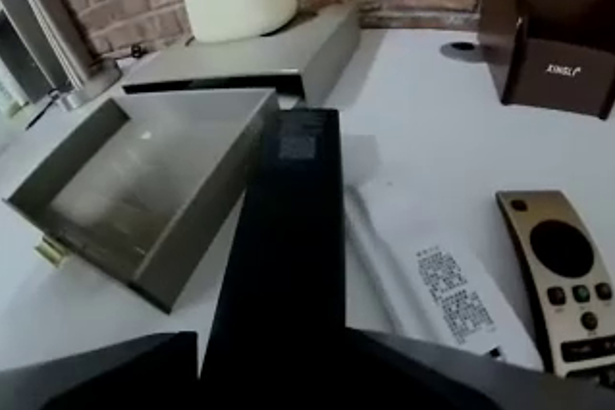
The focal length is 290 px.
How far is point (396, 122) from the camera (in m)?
0.219
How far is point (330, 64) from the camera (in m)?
0.259
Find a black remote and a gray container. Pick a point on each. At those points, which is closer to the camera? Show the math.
Black remote: at (282, 245), depth ≈ 11.1 cm
Gray container: at (135, 193), depth ≈ 24.2 cm
Comparison: 11.1 < 24.2
Answer: black remote
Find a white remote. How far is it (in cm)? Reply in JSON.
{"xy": [436, 272], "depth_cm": 11.8}
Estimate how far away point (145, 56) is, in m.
0.570
